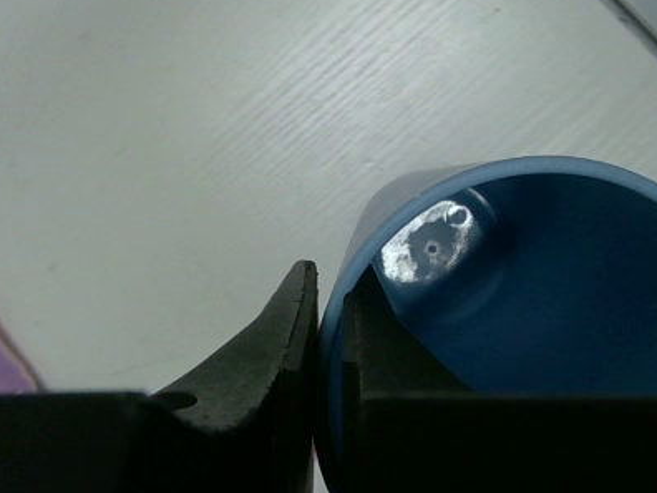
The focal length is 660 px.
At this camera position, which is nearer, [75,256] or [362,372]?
[362,372]

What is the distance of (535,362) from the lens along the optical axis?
0.617ft

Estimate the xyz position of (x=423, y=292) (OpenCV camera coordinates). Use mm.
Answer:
(34, 16, 231)

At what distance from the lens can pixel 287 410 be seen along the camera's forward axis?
0.238 feet

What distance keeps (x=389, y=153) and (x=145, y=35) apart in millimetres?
114

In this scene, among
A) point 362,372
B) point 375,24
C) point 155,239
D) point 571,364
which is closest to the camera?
point 362,372

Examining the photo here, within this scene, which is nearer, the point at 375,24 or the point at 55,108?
the point at 375,24

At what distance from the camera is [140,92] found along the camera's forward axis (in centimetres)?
27.3

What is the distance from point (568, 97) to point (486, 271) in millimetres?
77

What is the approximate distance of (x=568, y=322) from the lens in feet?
0.603

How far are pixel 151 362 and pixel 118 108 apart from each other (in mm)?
107

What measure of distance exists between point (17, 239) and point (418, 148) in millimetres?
176

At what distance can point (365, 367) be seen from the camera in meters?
0.088

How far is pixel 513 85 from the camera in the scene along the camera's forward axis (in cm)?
24.5

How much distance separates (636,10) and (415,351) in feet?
0.668

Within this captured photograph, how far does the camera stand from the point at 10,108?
0.930ft

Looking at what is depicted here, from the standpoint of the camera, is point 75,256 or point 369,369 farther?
point 75,256

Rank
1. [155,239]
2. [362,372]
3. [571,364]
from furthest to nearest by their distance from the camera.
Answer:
[155,239] > [571,364] > [362,372]

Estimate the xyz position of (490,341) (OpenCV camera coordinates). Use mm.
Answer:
(51, 30, 208)

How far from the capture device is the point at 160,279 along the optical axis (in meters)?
0.277

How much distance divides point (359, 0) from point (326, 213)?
0.086 m

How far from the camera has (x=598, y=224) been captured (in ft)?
0.544

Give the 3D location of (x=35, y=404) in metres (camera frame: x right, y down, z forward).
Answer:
(-0.015, 0.008, 0.036)
